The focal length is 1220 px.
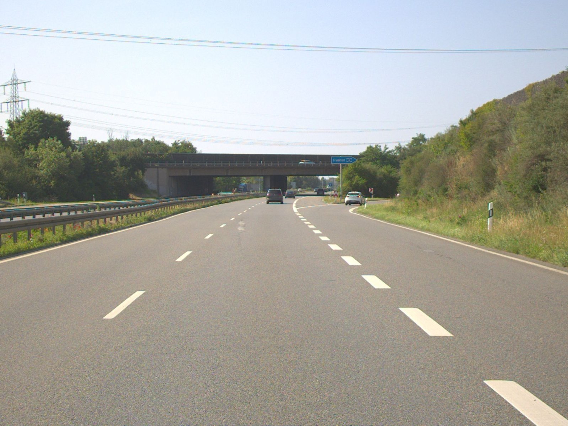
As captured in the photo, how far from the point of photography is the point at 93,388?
9163 millimetres

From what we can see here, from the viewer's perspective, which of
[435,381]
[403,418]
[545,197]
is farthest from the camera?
[545,197]

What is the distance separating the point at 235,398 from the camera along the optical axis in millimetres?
8808

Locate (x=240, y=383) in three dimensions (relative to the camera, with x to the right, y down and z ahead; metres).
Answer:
(-0.34, 1.32, 9.52)

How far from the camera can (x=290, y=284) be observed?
1958 centimetres

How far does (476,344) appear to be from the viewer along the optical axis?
12.2 m

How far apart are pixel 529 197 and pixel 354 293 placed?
31.0 metres

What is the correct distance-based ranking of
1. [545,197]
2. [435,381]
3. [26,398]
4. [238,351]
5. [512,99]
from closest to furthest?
[26,398] < [435,381] < [238,351] < [545,197] < [512,99]

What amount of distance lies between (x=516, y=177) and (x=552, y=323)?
3671 cm

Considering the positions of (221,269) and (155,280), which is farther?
(221,269)

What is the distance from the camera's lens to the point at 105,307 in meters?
15.3

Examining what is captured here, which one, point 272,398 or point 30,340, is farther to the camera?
point 30,340

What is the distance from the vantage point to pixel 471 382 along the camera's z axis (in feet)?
31.8

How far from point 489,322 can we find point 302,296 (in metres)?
3.74

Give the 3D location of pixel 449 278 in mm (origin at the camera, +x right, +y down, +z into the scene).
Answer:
(2860, 1120, 20999)

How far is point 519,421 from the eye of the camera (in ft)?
26.6

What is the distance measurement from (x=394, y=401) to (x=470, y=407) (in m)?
0.54

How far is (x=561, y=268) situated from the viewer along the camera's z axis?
2415 centimetres

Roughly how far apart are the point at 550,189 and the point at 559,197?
1.11m

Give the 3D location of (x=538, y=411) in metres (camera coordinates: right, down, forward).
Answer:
(1.76, 1.36, 8.43)

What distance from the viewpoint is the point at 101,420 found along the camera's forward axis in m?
7.93

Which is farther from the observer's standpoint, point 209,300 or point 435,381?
point 209,300

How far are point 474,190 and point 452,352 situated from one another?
4931cm
